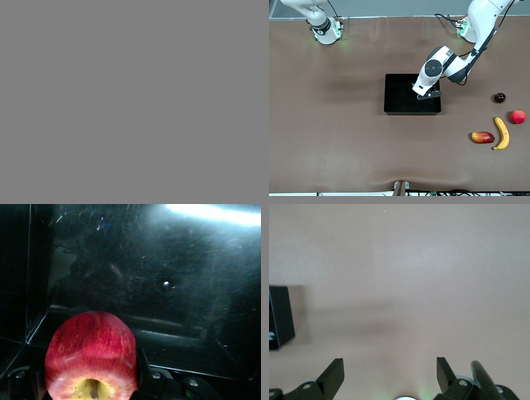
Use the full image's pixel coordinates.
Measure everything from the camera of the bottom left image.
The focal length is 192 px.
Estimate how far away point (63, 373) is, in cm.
11.7
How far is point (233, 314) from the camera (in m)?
0.218
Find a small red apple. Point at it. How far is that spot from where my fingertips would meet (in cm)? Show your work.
Where the fingertips would meet: pixel (94, 362), depth: about 16.4 cm
Small red apple: pixel (90, 359), depth: about 11.7 cm
Ahead = object depth - fingertip depth = 11.7 - 16.4 = -4.7 cm
Right of the fingertips: about 0.1 cm
Down from the fingertips: about -2.0 cm
Distance = sqrt(ahead^2 + right^2 + down^2) = sqrt((-4.7)^2 + 0.1^2 + (-2.0)^2) = 5.1 cm
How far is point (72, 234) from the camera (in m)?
0.192
